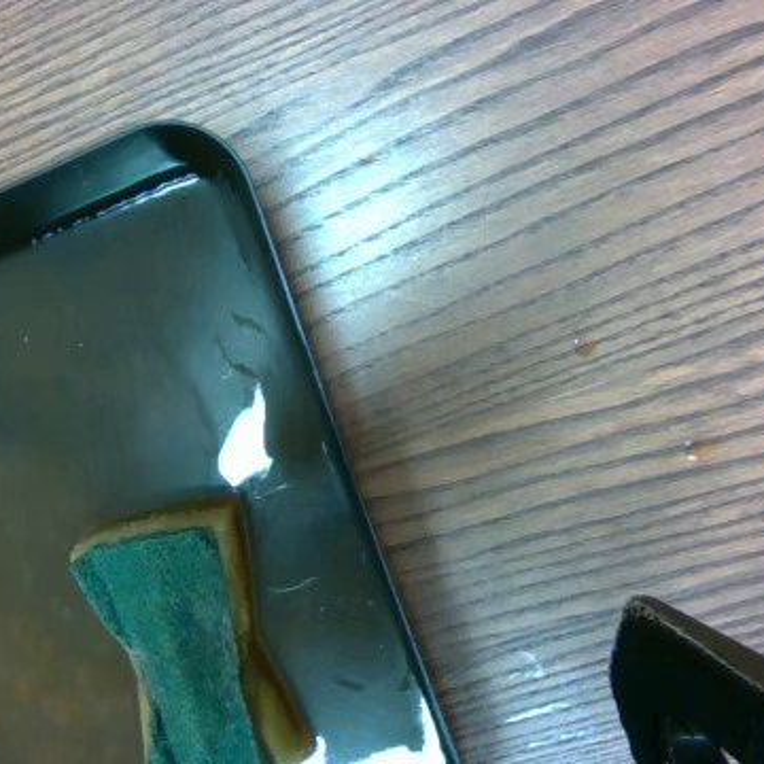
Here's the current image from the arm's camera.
- Is the gripper going to be short of the black tray seen at 35,372 even after moving 30 centimetres in the direction it points? Answer yes or no.
- No.
- Does the black tray seen at 35,372 lie on the left-hand or right-hand side of the gripper?
- Looks like left.
- Tell me the along-axis distance from the gripper's tips to the sponge seen at 162,565. Roughly is fine.
- Roughly 10 centimetres ahead of the tips.
- Horizontally speaking, is the sponge seen at 162,565 right of the tool tip? Answer yes or no.
- No.
